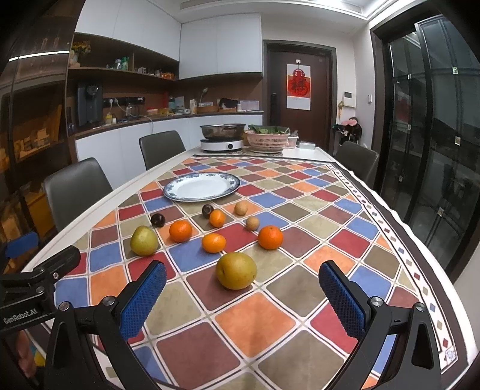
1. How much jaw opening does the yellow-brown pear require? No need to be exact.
50 mm
